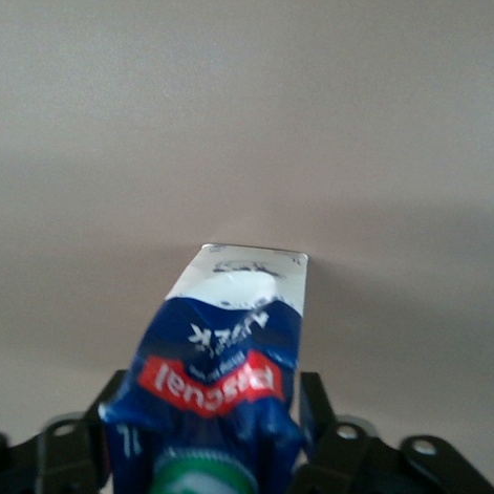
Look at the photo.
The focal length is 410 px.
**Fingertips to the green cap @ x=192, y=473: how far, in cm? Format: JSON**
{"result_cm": 6.0}

